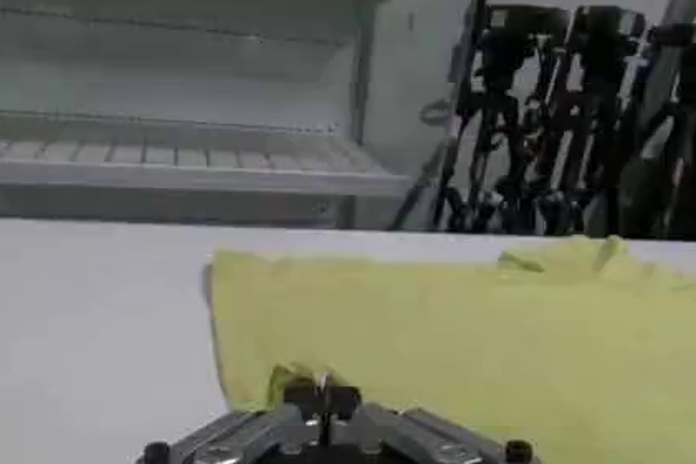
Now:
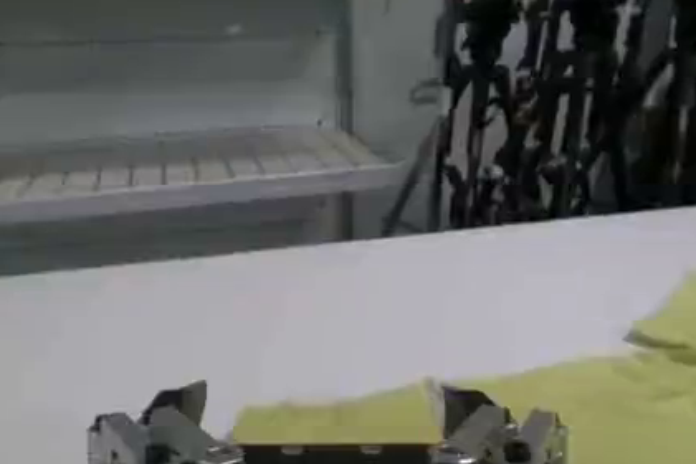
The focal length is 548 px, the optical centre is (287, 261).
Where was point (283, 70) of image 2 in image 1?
[302, 74]
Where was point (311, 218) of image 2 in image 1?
[313, 220]
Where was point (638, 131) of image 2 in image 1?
[634, 178]
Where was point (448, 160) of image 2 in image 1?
[451, 183]
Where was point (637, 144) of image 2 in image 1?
[631, 191]
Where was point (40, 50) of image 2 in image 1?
[69, 23]
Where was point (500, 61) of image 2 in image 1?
[510, 92]
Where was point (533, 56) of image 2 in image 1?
[543, 91]
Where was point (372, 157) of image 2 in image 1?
[379, 168]
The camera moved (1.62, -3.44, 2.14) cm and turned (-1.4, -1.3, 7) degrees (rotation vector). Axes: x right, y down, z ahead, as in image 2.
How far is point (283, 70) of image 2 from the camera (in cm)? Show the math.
In image 1: (302, 74)
Lens distortion: small
With the camera's turn undone = (302, 74) rotated by (1.4, 1.3, -7) degrees = (291, 58)
Parallax in y = 58 - 70 = -12 px
Pixels from centre = 58 - 261 = -203 px
Depth = (focal length * move down - pixels from centre * move ahead) / parallax = (548 * (-3.44) - (-203) * 2.14) / (-12) = (-1885.12 - (-434.42)) / (-12) = -1450.7 / (-12) = 120.9 cm
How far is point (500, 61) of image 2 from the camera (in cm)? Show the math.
In image 1: (510, 92)
Lens distortion: small
With the camera's turn undone = (510, 92) rotated by (1.4, 1.3, -7) degrees = (503, 48)
Parallax in y = 48 - 61 = -13 px
Pixels from centre = 48 - 261 = -213 px
Depth = (focal length * move down - pixels from centre * move ahead) / parallax = (548 * (-3.44) - (-213) * 2.14) / (-13) = (-1885.12 - (-455.82)) / (-13) = -1429.3 / (-13) = 109.9 cm
